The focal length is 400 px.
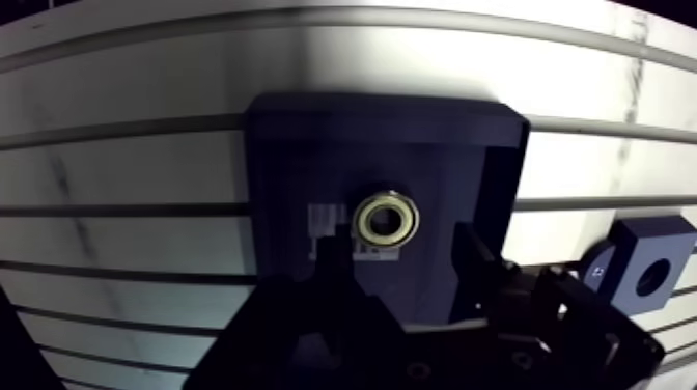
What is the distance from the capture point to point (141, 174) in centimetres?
20.4

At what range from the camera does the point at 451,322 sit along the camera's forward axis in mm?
247

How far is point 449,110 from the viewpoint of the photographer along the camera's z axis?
167mm

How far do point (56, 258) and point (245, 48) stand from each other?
0.20 meters

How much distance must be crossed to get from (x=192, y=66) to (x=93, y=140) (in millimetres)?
76

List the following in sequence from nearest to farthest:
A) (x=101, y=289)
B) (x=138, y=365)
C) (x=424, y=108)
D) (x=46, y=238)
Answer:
(x=424, y=108), (x=46, y=238), (x=101, y=289), (x=138, y=365)

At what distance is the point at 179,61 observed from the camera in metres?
0.18

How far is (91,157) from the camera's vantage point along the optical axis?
0.650 ft

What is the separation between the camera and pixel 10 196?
0.686 feet

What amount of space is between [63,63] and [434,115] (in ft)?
0.64

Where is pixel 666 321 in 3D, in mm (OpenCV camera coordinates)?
(333, 122, 280)

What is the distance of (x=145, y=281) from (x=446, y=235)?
7.63 inches

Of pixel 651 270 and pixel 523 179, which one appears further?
pixel 651 270

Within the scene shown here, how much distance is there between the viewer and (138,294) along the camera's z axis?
0.809 feet

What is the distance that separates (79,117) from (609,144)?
0.31m

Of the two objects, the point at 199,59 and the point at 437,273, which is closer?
the point at 199,59

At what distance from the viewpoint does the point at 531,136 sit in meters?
0.20

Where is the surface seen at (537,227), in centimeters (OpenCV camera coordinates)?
(12.6, 1.8, 22.3)

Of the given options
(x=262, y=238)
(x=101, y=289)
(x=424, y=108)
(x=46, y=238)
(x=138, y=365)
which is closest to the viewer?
(x=424, y=108)

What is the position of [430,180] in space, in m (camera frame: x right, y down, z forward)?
(0.050, -0.009, 0.201)

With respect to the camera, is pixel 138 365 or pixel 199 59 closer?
pixel 199 59

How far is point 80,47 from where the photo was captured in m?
0.17

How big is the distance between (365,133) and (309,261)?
9.1cm
